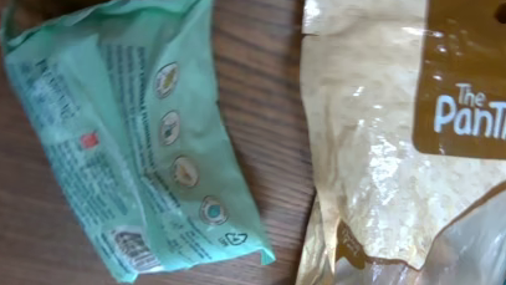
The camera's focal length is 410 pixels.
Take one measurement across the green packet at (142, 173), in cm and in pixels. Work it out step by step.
Actual size ≈ 10.9 cm
Edge pixels: (104, 4), (164, 270)
Apparent size = √((164 - 104)² + (270 - 4)²) = 273 px
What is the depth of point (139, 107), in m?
0.14
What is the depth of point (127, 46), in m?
0.13
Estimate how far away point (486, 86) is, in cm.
15.5
